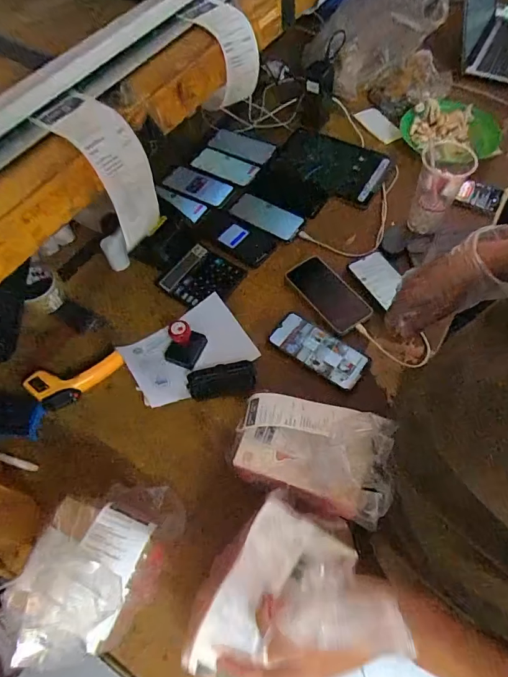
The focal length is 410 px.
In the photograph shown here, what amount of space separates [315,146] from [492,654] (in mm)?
955

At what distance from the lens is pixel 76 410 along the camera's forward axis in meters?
0.69

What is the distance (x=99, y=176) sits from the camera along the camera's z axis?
389mm

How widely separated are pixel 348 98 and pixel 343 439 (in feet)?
2.98

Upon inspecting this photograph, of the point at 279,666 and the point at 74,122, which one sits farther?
the point at 74,122

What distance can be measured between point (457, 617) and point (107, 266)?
0.74m

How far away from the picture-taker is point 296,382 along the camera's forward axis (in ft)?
2.24

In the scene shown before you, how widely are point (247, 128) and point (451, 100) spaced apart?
19.32 inches

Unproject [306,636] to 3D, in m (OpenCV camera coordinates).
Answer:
(0.042, 0.238, 0.317)

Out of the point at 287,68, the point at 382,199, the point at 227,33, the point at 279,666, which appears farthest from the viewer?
the point at 287,68

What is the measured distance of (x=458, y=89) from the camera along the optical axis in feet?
3.30

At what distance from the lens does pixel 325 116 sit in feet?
3.41

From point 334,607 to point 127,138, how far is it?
462 millimetres

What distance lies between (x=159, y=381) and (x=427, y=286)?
432 mm

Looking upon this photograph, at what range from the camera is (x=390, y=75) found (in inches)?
41.99

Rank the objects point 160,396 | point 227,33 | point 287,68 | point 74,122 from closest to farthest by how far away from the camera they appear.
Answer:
point 74,122 → point 227,33 → point 160,396 → point 287,68

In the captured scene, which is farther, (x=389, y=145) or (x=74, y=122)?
(x=389, y=145)

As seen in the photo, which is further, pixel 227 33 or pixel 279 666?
pixel 227 33

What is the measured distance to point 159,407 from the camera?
2.156 ft

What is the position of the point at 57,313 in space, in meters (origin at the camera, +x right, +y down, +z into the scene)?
(-0.361, -0.045, 0.763)

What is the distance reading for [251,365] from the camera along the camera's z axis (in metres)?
0.69

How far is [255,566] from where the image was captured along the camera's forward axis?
39.7cm

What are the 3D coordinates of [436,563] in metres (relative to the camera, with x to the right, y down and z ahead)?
(0.189, 0.232, 0.410)
